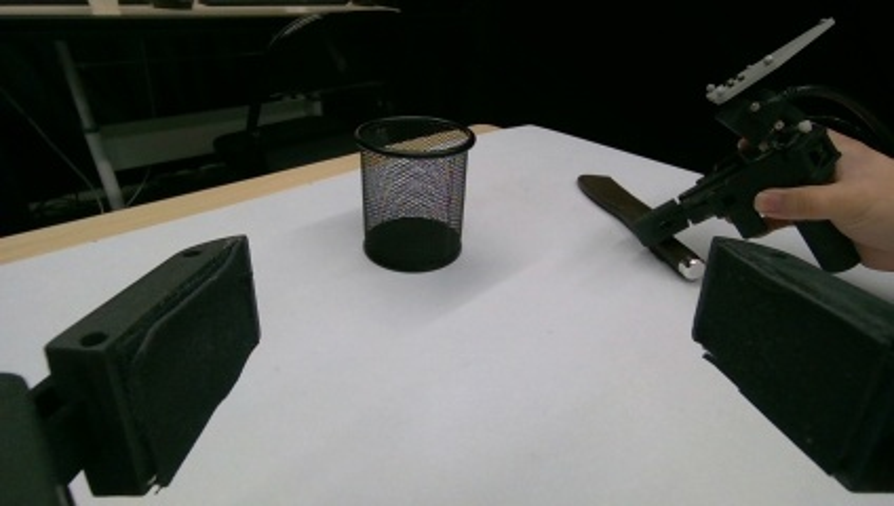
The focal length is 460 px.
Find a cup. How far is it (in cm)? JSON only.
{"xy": [395, 209], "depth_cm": 33.4}
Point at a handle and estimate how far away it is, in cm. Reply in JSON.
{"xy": [833, 247], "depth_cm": 32.5}
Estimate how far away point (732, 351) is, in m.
0.087
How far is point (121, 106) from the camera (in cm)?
172.4
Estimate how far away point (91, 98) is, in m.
1.662
